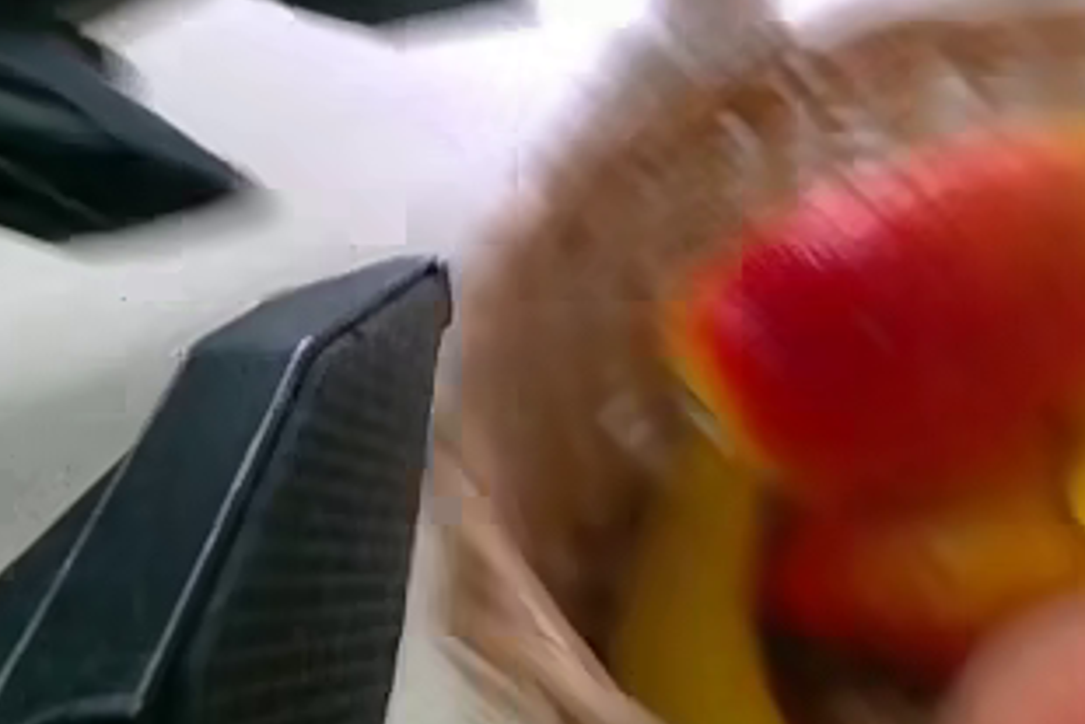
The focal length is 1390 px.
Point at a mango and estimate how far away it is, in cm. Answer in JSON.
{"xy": [887, 341], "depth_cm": 22.2}
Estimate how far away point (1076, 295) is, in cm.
23.4
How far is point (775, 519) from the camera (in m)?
0.257
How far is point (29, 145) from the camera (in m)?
0.175
